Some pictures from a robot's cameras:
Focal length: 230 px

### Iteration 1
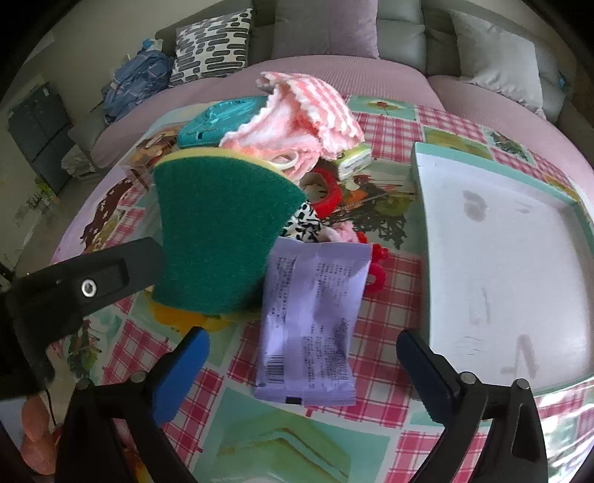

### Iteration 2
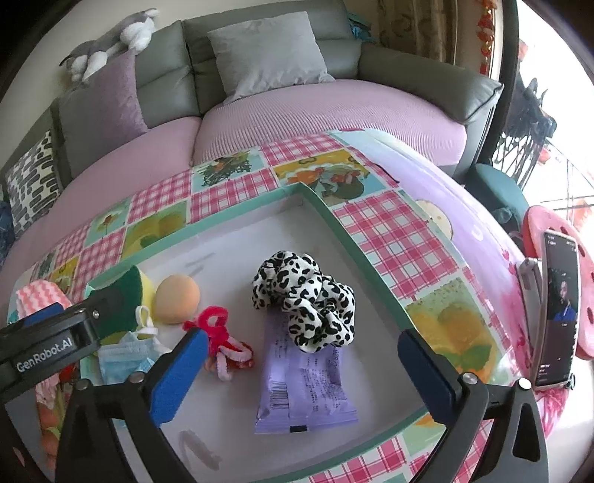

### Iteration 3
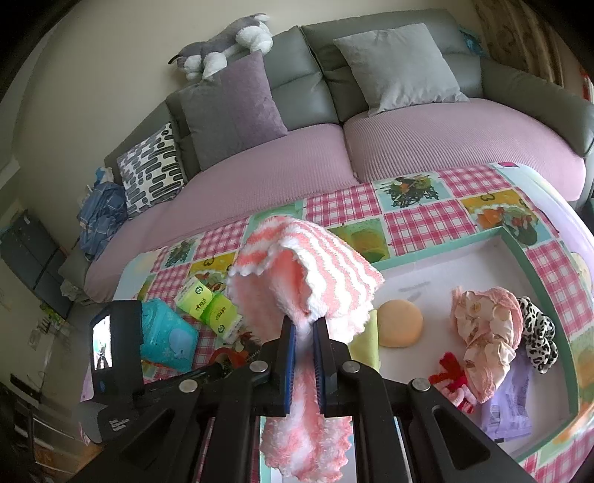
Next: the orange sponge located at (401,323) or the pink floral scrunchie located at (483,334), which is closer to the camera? The pink floral scrunchie.
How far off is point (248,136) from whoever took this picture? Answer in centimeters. 75.7 cm.
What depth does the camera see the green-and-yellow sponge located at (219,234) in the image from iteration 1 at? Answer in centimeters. 10.8 cm.
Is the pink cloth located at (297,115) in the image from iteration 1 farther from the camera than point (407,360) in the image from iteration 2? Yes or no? Yes.
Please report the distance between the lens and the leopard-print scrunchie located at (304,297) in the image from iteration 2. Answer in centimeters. 13.6 cm.
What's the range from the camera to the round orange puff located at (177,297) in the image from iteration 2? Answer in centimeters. 18.0 cm.
